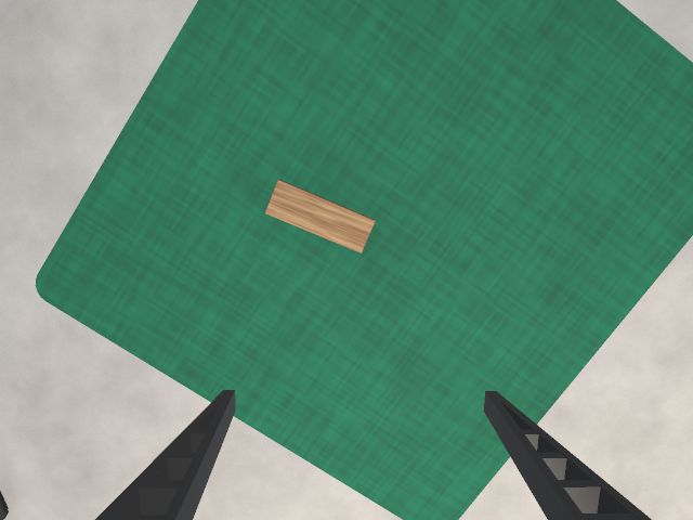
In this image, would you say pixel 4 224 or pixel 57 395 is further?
pixel 57 395

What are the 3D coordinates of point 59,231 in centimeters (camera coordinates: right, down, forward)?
(-20.5, -2.0, 33.3)

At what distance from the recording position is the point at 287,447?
366mm

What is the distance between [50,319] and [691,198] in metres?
0.472

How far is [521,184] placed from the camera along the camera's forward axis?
0.331m

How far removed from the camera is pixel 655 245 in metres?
0.340

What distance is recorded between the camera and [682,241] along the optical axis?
339 millimetres

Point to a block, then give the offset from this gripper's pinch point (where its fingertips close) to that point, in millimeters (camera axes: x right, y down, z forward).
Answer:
(319,216), offset (-23, -79, 159)

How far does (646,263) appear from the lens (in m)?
0.342

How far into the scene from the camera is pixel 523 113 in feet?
1.055

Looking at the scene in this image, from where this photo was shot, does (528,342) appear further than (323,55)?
Yes

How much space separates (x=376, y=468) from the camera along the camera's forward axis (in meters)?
0.370

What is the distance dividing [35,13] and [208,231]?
178 millimetres

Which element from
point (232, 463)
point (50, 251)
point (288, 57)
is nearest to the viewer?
point (288, 57)

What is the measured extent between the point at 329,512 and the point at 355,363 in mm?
129

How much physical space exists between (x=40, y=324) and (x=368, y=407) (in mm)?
252

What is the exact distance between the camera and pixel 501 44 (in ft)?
1.029

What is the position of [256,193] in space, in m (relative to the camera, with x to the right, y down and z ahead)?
(-0.064, -0.047, 0.330)
